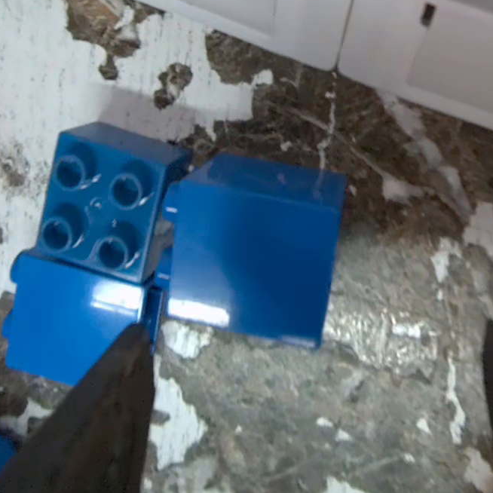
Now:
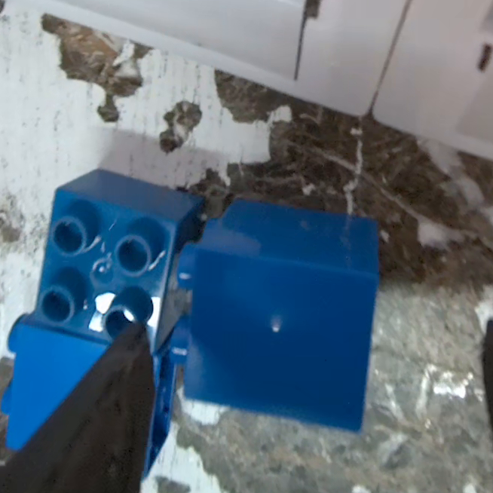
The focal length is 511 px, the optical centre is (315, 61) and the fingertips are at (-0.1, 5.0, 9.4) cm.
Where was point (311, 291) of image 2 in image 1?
[278, 225]
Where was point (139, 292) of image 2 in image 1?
[130, 226]
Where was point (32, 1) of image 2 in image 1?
out of view
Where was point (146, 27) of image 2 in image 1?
out of view
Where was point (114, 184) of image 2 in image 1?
[111, 133]
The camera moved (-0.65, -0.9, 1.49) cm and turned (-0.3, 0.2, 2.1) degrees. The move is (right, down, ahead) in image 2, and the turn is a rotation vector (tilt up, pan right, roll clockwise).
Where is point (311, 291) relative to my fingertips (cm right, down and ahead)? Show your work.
Same point in image 1: (278, 225)
Lens distortion: small
Corrected for the turn = (278, 225) rotated by (0.3, -0.2, -2.1) degrees = (282, 223)
Disparity in y = 223 - 291 = -68 px
Pixels from centre = 223 - 61 = 162 px
Depth = (focal length * move down - pixels from centre * move ahead) / disparity = (511 * (-0.9) - 162 * 1.49) / (-68) = (-459.9 - 241.38) / (-68) = -701.28 / (-68) = 10.3 cm
Right of the camera ~ -0.1 cm
Down from the camera ~ 4.3 cm
From the fingertips = (right, down, depth) - fingertips = (-0.1, 4.3, 10.3) - (-0.1, 5.0, 9.4) = (0.0, -0.7, 0.9) cm
Is that point where the fingertips would close? maybe
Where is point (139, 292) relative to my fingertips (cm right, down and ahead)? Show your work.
Same point in image 1: (130, 226)
Lens distortion: small
Corrected for the turn = (130, 226) rotated by (0.3, -0.2, -2.1) degrees = (134, 230)
Disparity in y = 230 - 292 = -62 px
Pixels from centre = 230 - 61 = 169 px
Depth = (focal length * move down - pixels from centre * move ahead) / disparity = (511 * (-0.9) - 169 * 1.49) / (-62) = (-459.9 - 251.81) / (-62) = -711.71 / (-62) = 11.5 cm
Right of the camera ~ -4.0 cm
Down from the camera ~ 4.9 cm
From the fingertips = (right, down, depth) - fingertips = (-4.0, 4.9, 11.5) - (-0.1, 5.0, 9.4) = (-3.9, -0.1, 2.1) cm
Is that point where the fingertips would close? no
